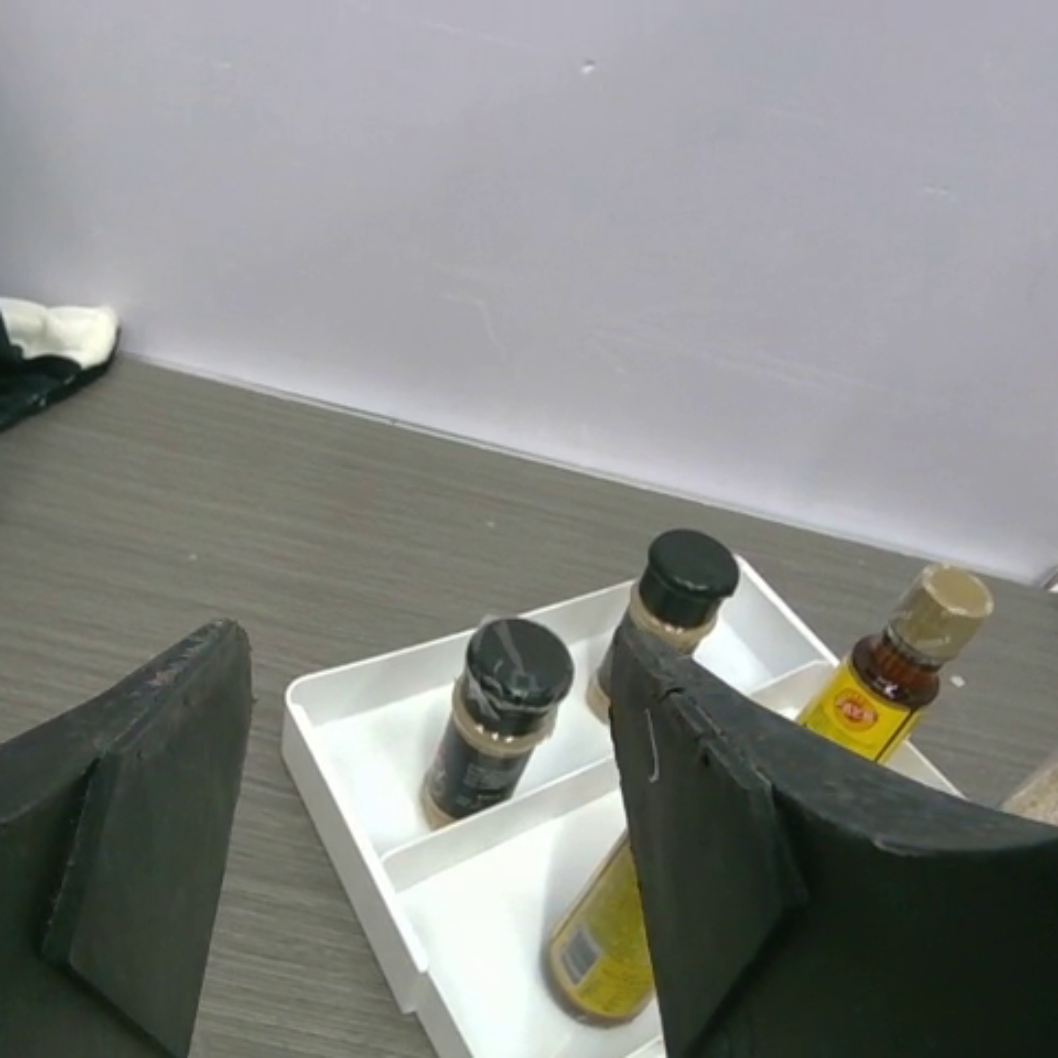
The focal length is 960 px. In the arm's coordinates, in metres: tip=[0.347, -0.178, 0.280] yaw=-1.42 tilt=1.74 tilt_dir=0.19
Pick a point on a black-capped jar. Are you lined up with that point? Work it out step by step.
Black-capped jar: pixel (514, 677)
Spot straight below the gripper: below the picture
Gap right in the picture ≈ 0.059 m
Gap up in the picture ≈ 0.131 m
Picture right, in the arm's axes = (cos(yaw), sin(yaw)) = (cos(-1.42), sin(-1.42)) = (0.150, -0.989)
Picture up, in the arm's axes = (-sin(yaw), cos(yaw)) = (0.989, 0.150)
Move = gap right × picture right + gap up × picture up = 0.059 × (0.150, -0.989) + 0.131 × (0.989, 0.150) = (0.138, -0.039) m
Target = tip + move = (0.347, -0.178) + (0.138, -0.039) = (0.485, -0.217) m
Distance to move = √(0.138² + (-0.039)²) = 0.143 m
Lined up (within 0.02 m)? 0.143 ≥ 0.02, so no
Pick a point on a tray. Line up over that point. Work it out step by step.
Tray: pixel (463, 891)
Spot straight below the gripper: below the picture
Gap right in the picture ≈ 0.065 m
Gap up in the picture ≈ 0.105 m
Picture right, in the arm's axes = (cos(yaw), sin(yaw)) = (cos(-1.42), sin(-1.42)) = (0.150, -0.989)
Picture up, in the arm's axes = (-sin(yaw), cos(yaw)) = (0.989, 0.150)
Move = gap right × picture right + gap up × picture up = 0.065 × (0.150, -0.989) + 0.105 × (0.989, 0.150) = (0.114, -0.049) m
Target = tip + move = (0.347, -0.178) + (0.114, -0.049) = (0.461, -0.227) m
Distance to move = √(0.114² + (-0.049)²) = 0.124 m
Already lined up (within 0.02 m)? 0.124 ≥ 0.02, so no
